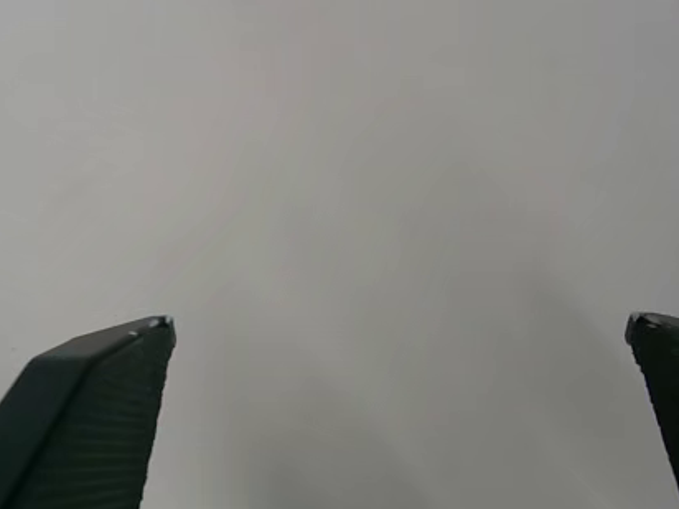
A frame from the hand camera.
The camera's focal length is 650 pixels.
- Point (332, 429) — depth?
- 5.9 inches
- Please compare point (348, 468) and point (137, 338) and say which is nearer to the camera.
- point (137, 338)
- Point (389, 401): less than 10 inches from camera? Answer yes or no.
- yes
- How far away does point (73, 434) sit from the point where this was shot?
- 2.6 inches
- depth of point (98, 359)
- 2.9 inches
